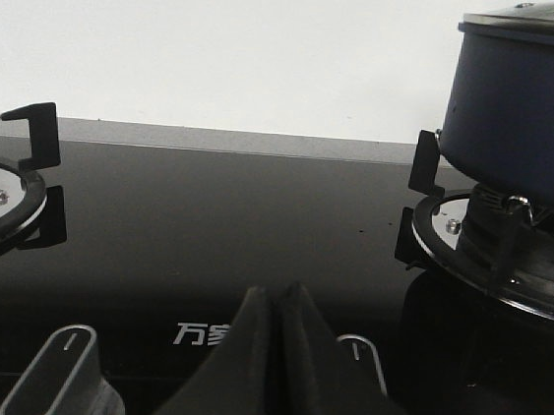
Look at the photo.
**Question:** The spot at pixel column 380, row 115 and the spot at pixel column 111, row 110: distance, in centimetres?
**Answer:** 31.2

**Question:** What's the distance to the spot at pixel column 283, row 368 from the camera position, in centimetres?
**Answer:** 10.2

**Question:** How far from the camera would you say the spot at pixel column 257, row 348 is, in centimetres?
**Answer:** 8.6

**Question:** Work out how far the spot at pixel column 257, row 348 is from the spot at pixel column 283, row 368. In centimetres, please.
**Answer:** 1.8

**Question:** how far is it the spot at pixel column 249, row 52 to the spot at pixel column 252, row 131
In centimetres, please.
**Answer:** 9.1

